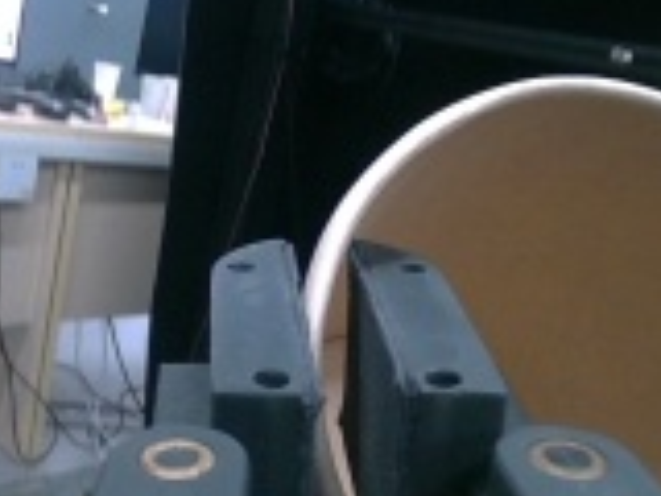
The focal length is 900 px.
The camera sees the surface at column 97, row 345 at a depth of 218 cm.
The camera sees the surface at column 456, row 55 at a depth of 153 cm.
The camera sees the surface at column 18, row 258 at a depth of 170 cm.
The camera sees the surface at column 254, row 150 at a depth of 161 cm.
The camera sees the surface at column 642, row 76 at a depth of 129 cm.
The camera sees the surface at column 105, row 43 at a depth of 504 cm.
